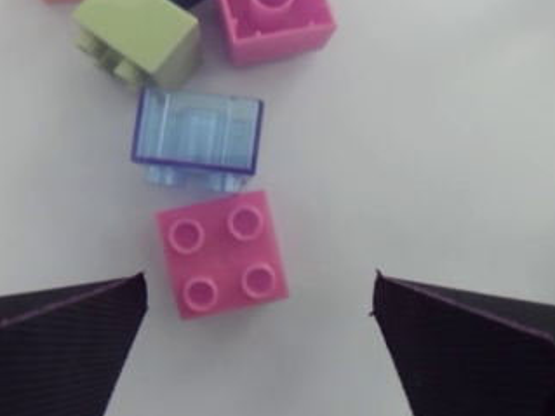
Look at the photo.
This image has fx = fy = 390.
Q1. camera to the four-stud brick at (225, 253) distance pls
Report lengths in inches. Round it.
A1. 4 inches

Q2. How about the four-stud brick at (225, 253), does it exceed 0.7 inches across?
A2. Yes

